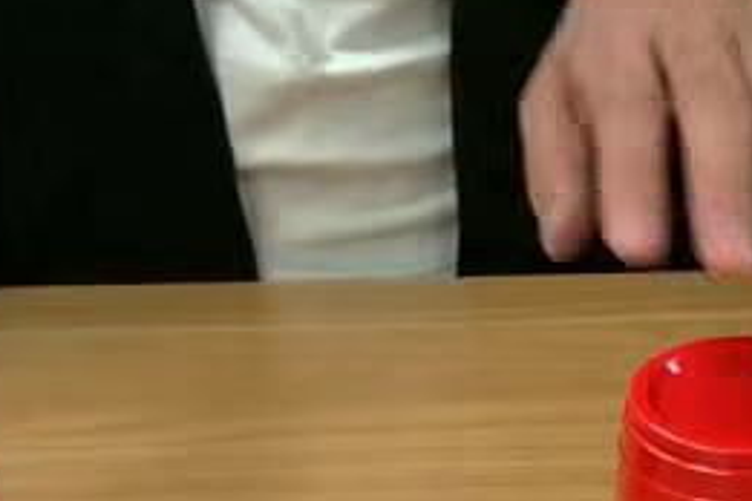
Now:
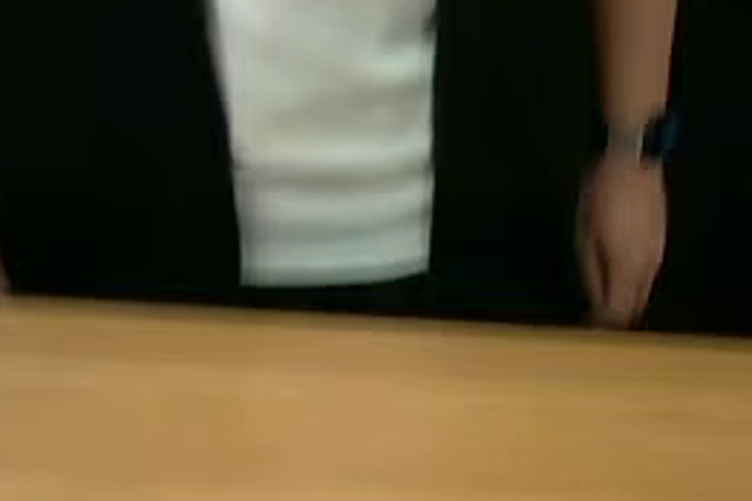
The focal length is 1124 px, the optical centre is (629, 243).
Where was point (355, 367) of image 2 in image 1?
[451, 306]
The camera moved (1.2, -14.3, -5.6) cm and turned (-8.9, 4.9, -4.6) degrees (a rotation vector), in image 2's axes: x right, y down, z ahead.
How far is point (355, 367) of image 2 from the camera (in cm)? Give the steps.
Same point in image 1: (451, 306)
Lens distortion: small
With the camera's turn undone = (451, 306) rotated by (8.9, -4.9, 4.6) degrees = (352, 112)
Disparity in y = 112 − 367 = -255 px
Pixels from centre = 112 − 243 = -131 px
Depth = (focal length × move down − pixels from centre × move ahead) ÷ disparity = (1124 × (-14.3) − (-131) × (-5.6)) ÷ (-255) = (-16073.2 − 733.6) ÷ (-255) = -16806.8 ÷ (-255) = 65.9 cm
